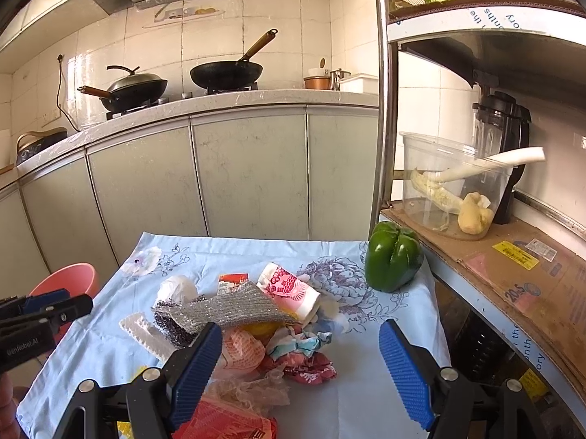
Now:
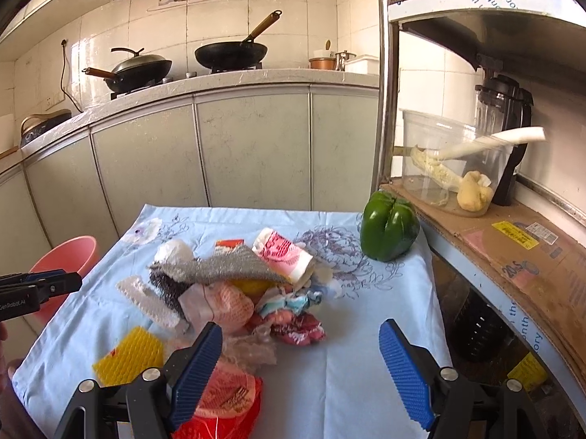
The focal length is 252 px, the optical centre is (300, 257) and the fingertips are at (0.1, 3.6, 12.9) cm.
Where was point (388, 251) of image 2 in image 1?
[393, 282]
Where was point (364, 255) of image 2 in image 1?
[369, 286]
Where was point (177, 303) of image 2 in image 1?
[184, 344]
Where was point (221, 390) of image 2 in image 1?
[238, 434]
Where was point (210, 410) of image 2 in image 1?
out of view
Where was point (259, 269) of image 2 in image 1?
[268, 311]
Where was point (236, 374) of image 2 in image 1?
[251, 418]
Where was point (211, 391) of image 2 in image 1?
[228, 435]
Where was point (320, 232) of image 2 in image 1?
[323, 263]
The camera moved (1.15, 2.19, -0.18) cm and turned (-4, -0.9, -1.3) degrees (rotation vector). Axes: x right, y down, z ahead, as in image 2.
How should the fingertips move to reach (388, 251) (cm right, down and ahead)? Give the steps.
In image 1: (393, 282)
Lens distortion: too large to triangulate
Depth by eye ≈ 30.8 cm
Right of the camera ≈ 11.3 cm
Down from the camera ≈ -0.8 cm
Offset = (right, down, depth) − fingertips = (11.3, -0.8, 30.8) − (0.1, 3.6, 12.9) = (11.2, -4.4, 17.9) cm
Would the fingertips close on that exact spot? no
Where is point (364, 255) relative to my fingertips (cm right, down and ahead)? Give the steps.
In image 1: (369, 286)
Lens distortion: too large to triangulate
Depth by eye ≈ 34.0 cm
Right of the camera ≈ 8.9 cm
Down from the camera ≈ -0.3 cm
Offset = (right, down, depth) − fingertips = (8.9, -0.3, 34.0) − (0.1, 3.6, 12.9) = (8.8, -3.9, 21.1) cm
Would the fingertips close on that exact spot? no
